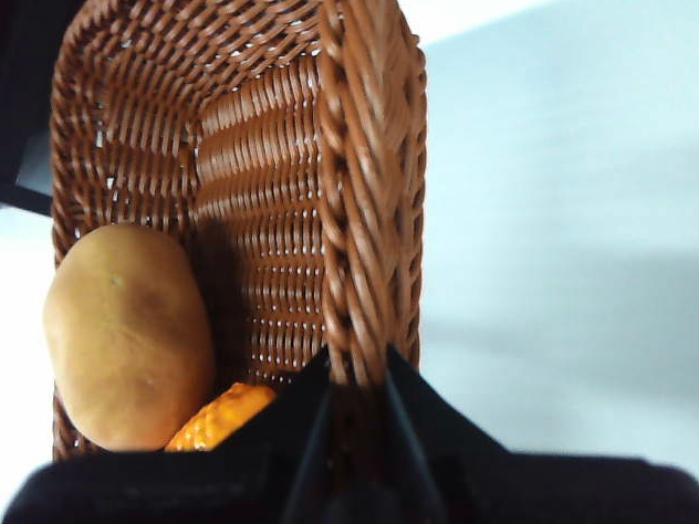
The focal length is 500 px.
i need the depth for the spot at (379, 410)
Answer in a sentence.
From the lens, the spot at (379, 410) is about 4.3 inches away.

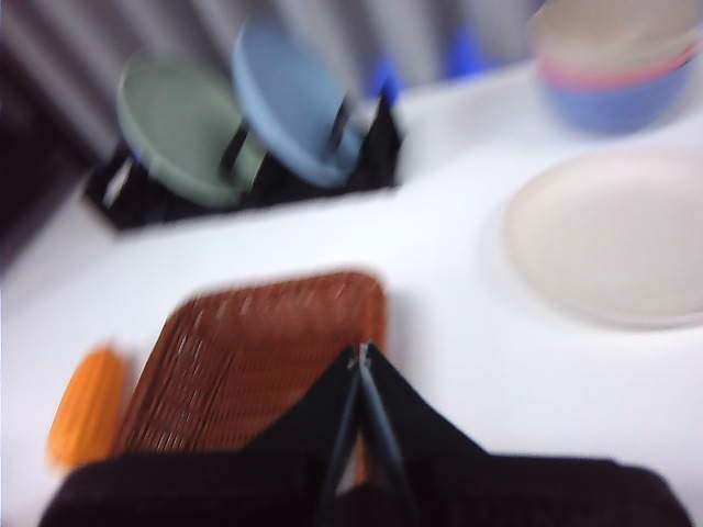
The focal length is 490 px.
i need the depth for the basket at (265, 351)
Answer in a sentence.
From the lens, the basket at (265, 351) is about 17.4 inches away.

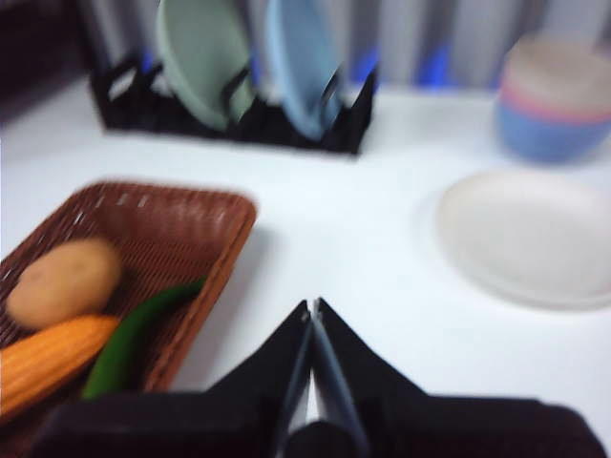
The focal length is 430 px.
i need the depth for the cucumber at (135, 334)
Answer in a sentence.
From the lens, the cucumber at (135, 334) is about 13.0 inches away.

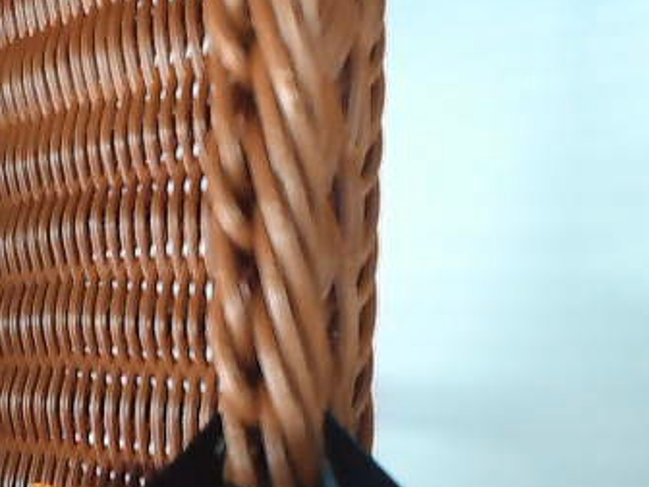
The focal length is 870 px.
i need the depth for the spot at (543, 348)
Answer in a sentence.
From the lens, the spot at (543, 348) is about 11.0 inches away.

